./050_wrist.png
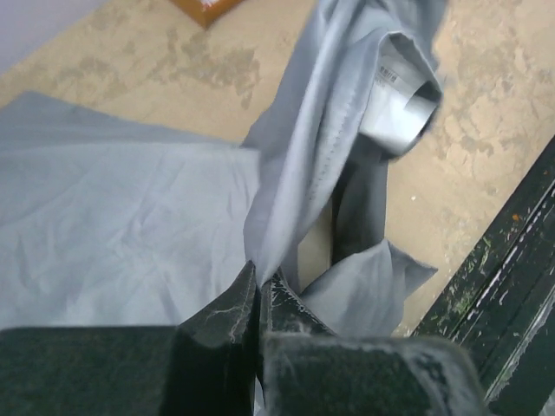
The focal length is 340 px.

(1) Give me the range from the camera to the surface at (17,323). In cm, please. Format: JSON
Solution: {"result_cm": 32.0}
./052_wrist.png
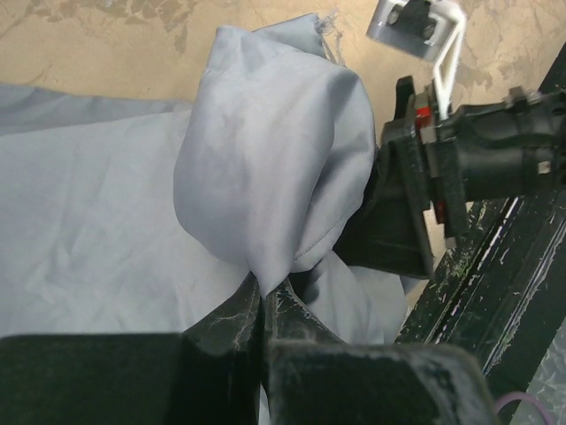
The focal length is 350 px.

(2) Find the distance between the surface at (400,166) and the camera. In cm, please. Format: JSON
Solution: {"result_cm": 18.7}
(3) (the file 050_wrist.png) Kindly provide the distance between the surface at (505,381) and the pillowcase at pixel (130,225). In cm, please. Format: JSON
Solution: {"result_cm": 44.5}
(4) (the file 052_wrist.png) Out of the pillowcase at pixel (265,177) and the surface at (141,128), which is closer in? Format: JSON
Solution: {"result": "pillowcase at pixel (265,177)"}
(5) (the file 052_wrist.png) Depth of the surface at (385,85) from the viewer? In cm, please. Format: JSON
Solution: {"result_cm": 39.2}
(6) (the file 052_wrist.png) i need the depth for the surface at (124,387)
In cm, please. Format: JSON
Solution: {"result_cm": 3.0}
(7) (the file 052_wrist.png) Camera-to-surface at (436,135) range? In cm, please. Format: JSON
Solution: {"result_cm": 18.3}
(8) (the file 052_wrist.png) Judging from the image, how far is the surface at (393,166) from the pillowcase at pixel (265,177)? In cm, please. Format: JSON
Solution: {"result_cm": 8.4}
